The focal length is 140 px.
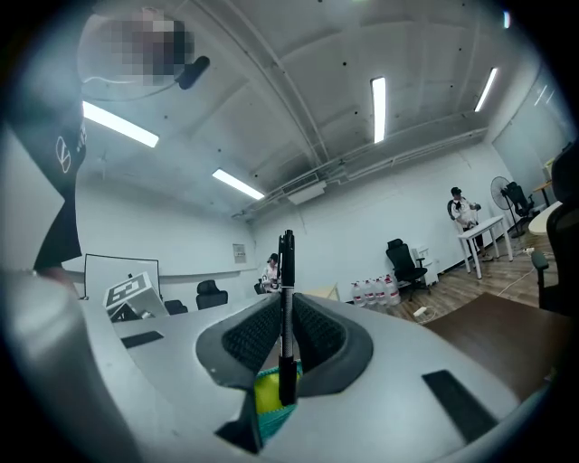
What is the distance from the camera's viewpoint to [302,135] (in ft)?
7.540

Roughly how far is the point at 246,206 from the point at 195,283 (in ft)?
7.588

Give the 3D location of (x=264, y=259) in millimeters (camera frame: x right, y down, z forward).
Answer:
(-773, 961, 4135)

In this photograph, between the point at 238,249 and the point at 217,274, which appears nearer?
the point at 217,274

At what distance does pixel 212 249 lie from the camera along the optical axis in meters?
3.001

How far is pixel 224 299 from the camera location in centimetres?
171.2

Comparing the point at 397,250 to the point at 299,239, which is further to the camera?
the point at 299,239

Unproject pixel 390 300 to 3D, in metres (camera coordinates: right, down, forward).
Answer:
(1.870, 1.348, 2.015)

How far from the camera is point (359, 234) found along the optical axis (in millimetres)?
3017

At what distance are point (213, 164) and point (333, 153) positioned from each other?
9.412 ft

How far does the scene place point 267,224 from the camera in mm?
4277

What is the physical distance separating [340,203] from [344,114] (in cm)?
204.6

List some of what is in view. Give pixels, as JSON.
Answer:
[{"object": "pouch", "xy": [263, 398]}, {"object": "pen", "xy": [286, 281]}]

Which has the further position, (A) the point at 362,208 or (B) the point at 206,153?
(A) the point at 362,208

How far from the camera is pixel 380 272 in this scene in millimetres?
2662

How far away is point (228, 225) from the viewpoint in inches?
146.44

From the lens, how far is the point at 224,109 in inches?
62.11

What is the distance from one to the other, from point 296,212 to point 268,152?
1816mm
